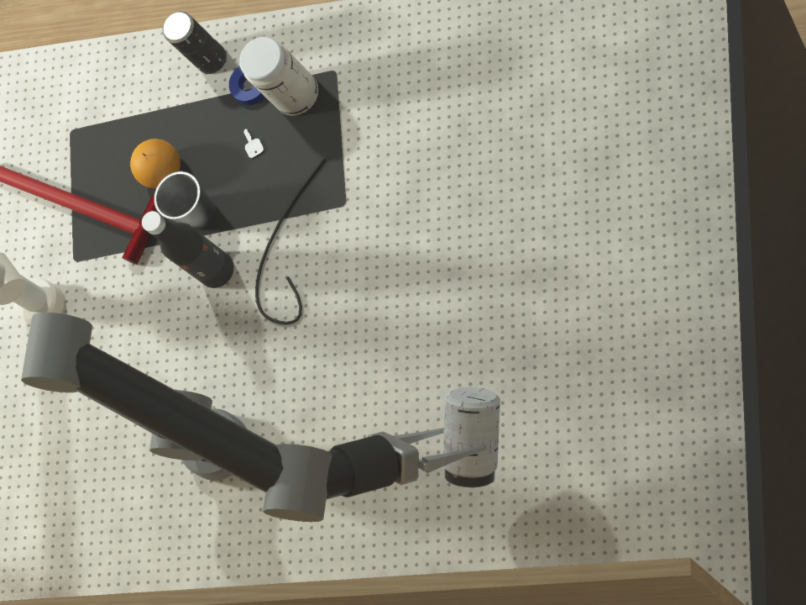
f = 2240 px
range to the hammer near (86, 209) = 3.56m
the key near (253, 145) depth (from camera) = 3.51m
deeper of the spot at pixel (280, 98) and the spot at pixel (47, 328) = The spot at pixel (280, 98)
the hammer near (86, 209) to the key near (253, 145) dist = 0.29m
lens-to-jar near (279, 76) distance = 3.38m
